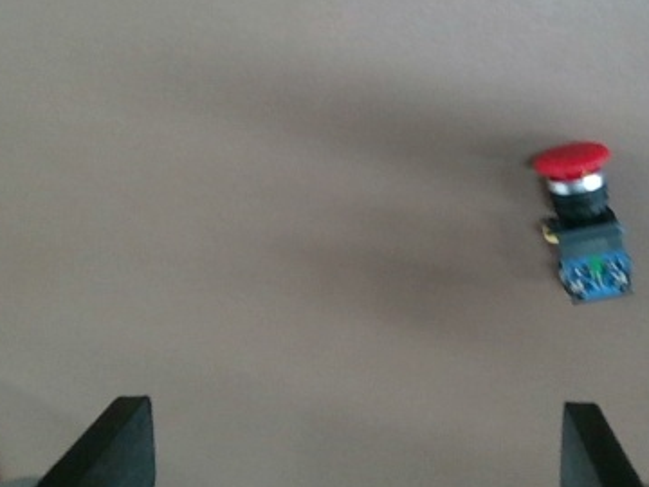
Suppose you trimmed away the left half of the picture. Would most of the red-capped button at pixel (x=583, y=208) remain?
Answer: yes
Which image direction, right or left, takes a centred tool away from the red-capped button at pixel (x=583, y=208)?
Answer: left
